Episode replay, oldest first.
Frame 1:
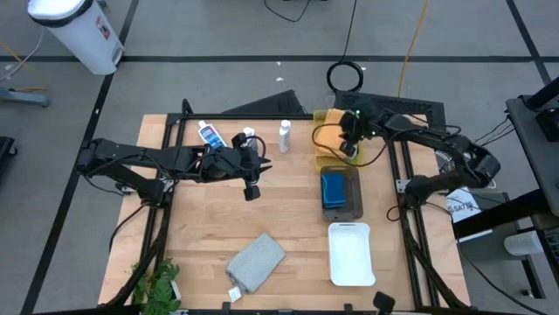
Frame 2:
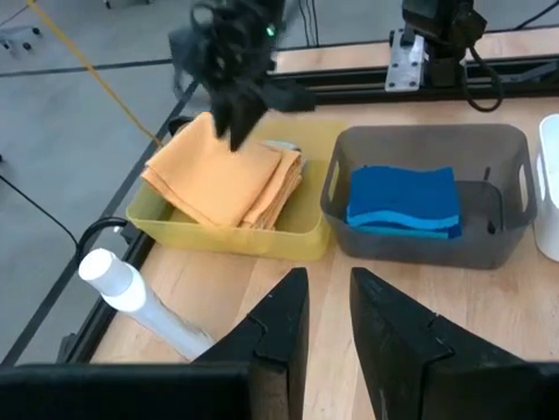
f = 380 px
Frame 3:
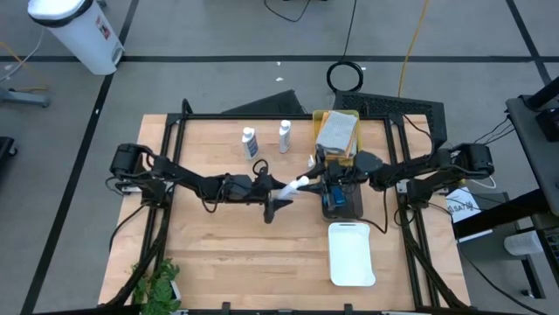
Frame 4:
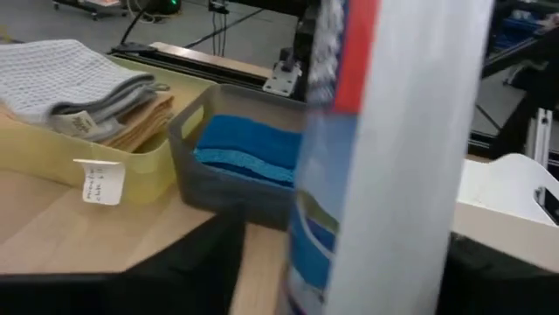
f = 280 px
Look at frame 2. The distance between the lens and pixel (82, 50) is 357.5 cm.
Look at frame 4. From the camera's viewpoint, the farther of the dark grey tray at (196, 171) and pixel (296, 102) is pixel (296, 102).
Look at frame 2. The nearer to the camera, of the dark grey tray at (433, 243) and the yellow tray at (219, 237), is the dark grey tray.
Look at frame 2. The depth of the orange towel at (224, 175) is 47.6 cm.
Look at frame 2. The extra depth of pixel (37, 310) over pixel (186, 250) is 115.5 cm.
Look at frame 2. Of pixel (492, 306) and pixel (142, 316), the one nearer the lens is pixel (142, 316).
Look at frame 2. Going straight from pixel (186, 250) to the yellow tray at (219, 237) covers 8.1 cm.
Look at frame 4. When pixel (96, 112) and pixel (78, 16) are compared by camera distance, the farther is pixel (78, 16).
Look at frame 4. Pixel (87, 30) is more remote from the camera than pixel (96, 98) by 287.0 cm.
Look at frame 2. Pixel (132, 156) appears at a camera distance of 224.8 cm.
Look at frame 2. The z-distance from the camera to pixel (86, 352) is 43.3 cm.
